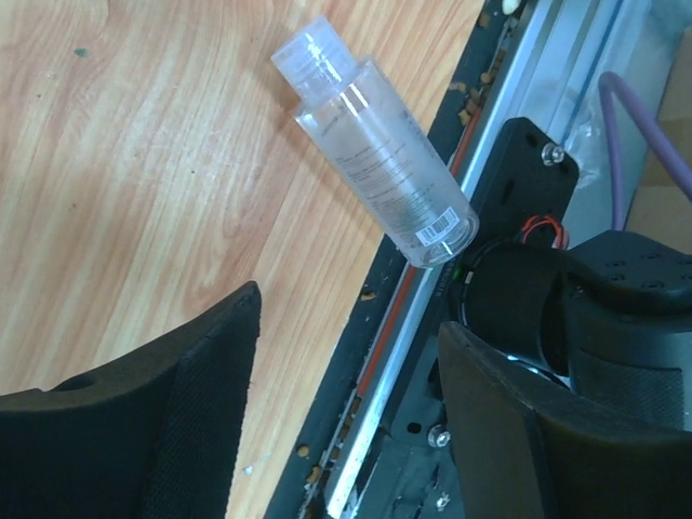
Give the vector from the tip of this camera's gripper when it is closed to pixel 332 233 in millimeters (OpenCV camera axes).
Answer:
(-7, -33, 79)

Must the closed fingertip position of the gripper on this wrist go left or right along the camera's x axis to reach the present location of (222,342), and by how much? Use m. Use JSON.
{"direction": "left", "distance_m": 0.031}

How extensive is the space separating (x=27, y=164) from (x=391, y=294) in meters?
0.187

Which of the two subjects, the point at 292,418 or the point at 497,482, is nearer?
the point at 497,482

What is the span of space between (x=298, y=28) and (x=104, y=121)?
0.297ft

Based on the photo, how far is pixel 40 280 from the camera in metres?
0.172

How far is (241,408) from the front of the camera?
0.443ft

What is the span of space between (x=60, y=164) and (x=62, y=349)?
7.0cm

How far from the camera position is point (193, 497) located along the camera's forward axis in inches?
3.68

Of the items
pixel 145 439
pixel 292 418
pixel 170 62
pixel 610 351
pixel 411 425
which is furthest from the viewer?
pixel 411 425

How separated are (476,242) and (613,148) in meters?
0.135

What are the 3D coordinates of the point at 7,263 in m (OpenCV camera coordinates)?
(-0.121, 0.001, 0.166)

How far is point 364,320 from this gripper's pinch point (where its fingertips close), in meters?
0.123

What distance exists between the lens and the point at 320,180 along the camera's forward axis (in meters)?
0.221

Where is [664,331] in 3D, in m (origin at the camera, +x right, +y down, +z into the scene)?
(0.103, 0.023, 0.149)

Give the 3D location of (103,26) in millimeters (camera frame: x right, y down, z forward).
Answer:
(-88, -84, 169)

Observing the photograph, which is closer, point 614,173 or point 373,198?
point 373,198

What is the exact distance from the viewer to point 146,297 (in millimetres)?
191

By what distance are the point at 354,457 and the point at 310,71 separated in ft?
0.659

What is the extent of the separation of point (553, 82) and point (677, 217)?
0.126 metres

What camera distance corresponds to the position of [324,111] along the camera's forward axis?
185 millimetres

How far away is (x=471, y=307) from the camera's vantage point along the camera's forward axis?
0.252 metres

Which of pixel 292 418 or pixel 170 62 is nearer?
pixel 170 62

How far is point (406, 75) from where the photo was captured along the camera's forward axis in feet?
0.769

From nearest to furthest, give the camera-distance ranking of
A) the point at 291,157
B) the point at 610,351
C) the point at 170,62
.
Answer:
1. the point at 610,351
2. the point at 170,62
3. the point at 291,157

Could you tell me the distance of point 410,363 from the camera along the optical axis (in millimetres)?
265

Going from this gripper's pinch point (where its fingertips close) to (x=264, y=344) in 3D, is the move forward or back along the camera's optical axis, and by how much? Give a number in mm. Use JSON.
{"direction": "forward", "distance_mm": 70}
